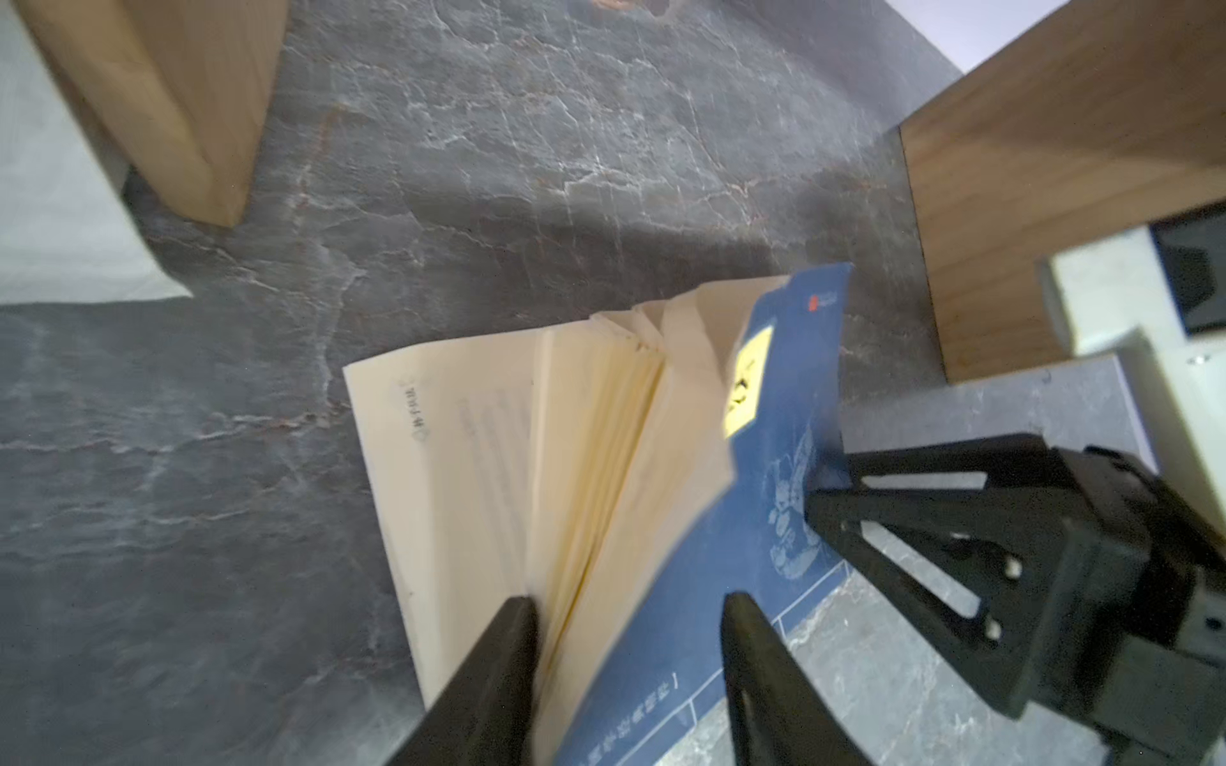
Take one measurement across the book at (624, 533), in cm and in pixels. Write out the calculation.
Actual span ≈ 13.7 cm
Edge pixels: (395, 583), (802, 496)
Apparent span = √((802 − 395)² + (583 − 496)²) = 416 px
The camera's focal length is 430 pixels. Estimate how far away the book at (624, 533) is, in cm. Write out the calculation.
Distance = focal length × actual span / apparent span = 430 × 13.7 / 416 = 14.2 cm
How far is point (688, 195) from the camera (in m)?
0.206
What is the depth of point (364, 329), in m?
0.128
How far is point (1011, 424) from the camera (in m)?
0.325
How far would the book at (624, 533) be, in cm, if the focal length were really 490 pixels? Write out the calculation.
Distance = focal length × actual span / apparent span = 490 × 13.7 / 416 = 16.1 cm
